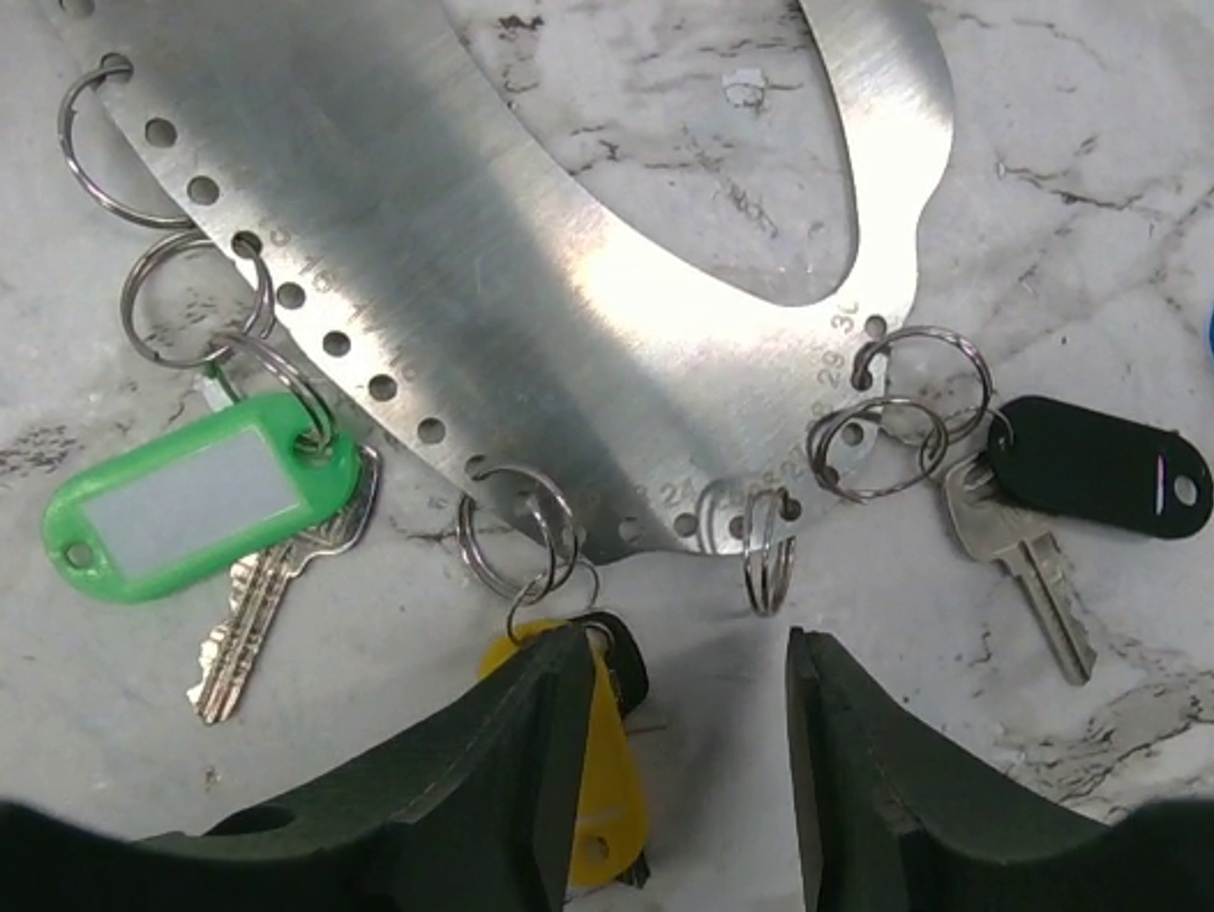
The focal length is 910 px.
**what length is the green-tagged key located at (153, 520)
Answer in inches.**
It measures roughly 1.9 in.

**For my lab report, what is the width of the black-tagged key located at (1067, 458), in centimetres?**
It measures about 2.0 cm.

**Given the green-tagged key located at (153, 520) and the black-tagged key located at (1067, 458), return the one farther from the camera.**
The black-tagged key is the farther one.

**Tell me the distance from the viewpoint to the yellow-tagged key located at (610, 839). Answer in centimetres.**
The yellow-tagged key located at (610, 839) sits about 15.7 cm away.

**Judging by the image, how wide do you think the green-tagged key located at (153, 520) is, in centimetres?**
I'd estimate 2.2 cm.

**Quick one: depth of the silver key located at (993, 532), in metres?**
It's roughly 0.174 m from the lens.

